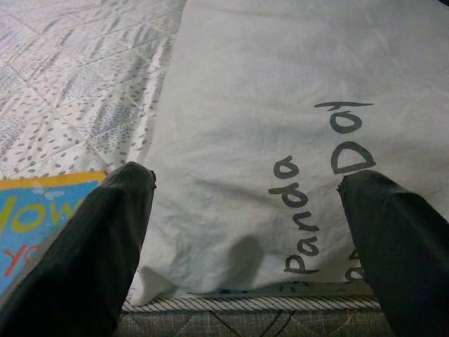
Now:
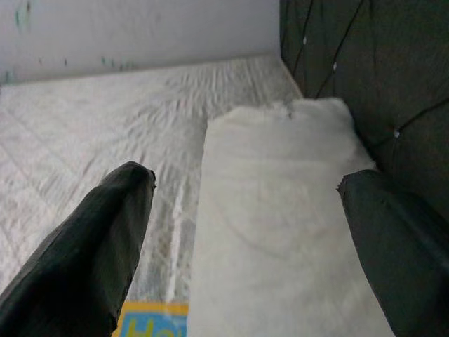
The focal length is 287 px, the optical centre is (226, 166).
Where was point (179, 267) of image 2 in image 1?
[152, 109]
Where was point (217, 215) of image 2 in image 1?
[201, 14]
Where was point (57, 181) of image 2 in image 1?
[10, 36]
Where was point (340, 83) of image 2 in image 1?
out of view
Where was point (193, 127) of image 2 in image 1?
[179, 0]
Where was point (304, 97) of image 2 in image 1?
out of view
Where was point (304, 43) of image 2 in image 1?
out of view
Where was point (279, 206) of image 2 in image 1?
out of view
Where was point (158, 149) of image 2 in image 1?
[136, 16]
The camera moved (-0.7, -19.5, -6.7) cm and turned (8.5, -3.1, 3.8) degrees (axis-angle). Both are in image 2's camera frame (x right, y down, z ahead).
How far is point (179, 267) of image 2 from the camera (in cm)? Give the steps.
Match in image 1: (152, 109)
Lens distortion: small
Corrected for the turn = (152, 109) rotated by (-8.5, 3.1, -3.8) degrees = (167, 157)
Shift in y = 157 - 267 = -110 px
Pixels from centre = 157 - 166 = -9 px
Depth = (focal length × move down - pixels from centre × move ahead) / shift = (287 × (-19.5) - (-9) × (-6.7)) / (-110) = (-5596.5 - 60.3) / (-110) = -5656.8 / (-110) = 51.4 cm
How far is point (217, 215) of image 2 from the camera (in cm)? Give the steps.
Match in image 1: (201, 14)
Lens distortion: small
Corrected for the turn = (201, 14) rotated by (-8.5, 3.1, -3.8) degrees = (210, 67)
Shift in y = 67 - 215 = -148 px
Pixels from centre = 67 - 166 = -99 px
Depth = (focal length × move down - pixels from centre × move ahead) / shift = (287 × (-19.5) - (-99) × (-6.7)) / (-148) = (-5596.5 - 663.3) / (-148) = -6259.8 / (-148) = 42.3 cm
